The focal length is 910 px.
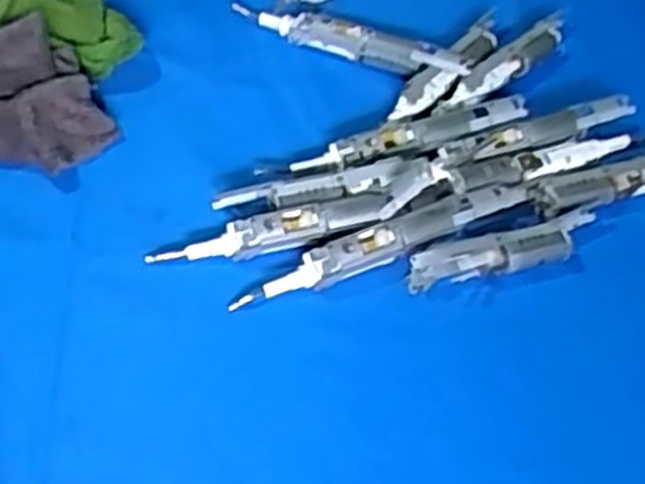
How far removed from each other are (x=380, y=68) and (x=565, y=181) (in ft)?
0.421

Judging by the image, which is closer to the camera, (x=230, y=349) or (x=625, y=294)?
(x=230, y=349)

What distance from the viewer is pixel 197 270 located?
0.442 m

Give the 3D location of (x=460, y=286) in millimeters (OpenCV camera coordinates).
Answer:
(67, 22, 448)

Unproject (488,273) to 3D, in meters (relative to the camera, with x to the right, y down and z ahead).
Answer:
(0.080, 0.015, 0.450)

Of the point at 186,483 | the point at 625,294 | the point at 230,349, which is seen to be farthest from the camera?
the point at 625,294

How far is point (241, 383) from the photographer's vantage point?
0.411 meters

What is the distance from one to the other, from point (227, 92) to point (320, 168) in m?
0.093

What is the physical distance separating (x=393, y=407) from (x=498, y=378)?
5.3cm

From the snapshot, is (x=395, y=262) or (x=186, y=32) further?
(x=186, y=32)

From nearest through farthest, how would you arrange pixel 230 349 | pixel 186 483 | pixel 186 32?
pixel 186 483 → pixel 230 349 → pixel 186 32

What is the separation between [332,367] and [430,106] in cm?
17.4

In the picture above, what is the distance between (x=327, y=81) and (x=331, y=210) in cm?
11.4

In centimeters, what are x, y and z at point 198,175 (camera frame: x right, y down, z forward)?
(-6.7, -3.6, 48.7)

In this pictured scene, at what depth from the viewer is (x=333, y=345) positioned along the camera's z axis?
1.391 ft

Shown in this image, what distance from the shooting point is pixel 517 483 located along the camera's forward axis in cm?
39.9

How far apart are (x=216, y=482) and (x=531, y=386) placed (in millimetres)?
152

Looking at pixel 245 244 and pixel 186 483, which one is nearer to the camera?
pixel 186 483

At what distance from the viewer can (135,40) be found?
20.28 inches

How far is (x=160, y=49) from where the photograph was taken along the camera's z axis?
0.549 meters

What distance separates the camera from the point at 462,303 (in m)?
0.446

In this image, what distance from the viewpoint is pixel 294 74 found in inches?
21.28

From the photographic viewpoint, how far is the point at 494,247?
0.449 meters
